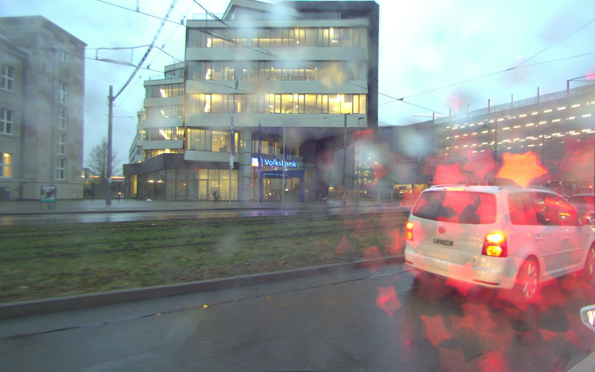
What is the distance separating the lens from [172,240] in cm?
783

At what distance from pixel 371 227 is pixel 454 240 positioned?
6.87 meters

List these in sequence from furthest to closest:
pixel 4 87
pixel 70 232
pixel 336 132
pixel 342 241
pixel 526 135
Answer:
pixel 526 135, pixel 336 132, pixel 4 87, pixel 70 232, pixel 342 241

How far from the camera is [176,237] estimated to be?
8.35m

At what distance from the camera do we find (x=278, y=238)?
8309 mm

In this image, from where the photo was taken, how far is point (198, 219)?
44.4ft

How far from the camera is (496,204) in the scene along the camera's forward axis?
423cm

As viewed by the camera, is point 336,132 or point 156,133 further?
point 156,133

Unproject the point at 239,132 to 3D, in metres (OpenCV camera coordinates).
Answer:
(-7.39, -6.51, 37.25)

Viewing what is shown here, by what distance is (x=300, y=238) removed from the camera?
8225 millimetres

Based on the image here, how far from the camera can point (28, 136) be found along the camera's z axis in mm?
26557

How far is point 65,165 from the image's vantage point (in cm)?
2947

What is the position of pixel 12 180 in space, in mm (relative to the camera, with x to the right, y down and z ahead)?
(-24358, -599, 25843)

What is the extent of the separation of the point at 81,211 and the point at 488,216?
59.2 ft

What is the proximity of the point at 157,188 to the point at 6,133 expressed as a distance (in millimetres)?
16177

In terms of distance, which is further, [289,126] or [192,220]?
[289,126]

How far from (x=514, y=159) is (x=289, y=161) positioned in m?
62.5

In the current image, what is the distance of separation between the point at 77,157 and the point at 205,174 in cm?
1299

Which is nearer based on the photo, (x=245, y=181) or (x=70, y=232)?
(x=70, y=232)

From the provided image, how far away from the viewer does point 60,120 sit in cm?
2910

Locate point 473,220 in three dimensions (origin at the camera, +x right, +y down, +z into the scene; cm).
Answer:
(244, 43, 428)

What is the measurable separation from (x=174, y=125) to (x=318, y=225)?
161 feet

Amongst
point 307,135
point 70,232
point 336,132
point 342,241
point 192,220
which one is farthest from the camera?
point 307,135
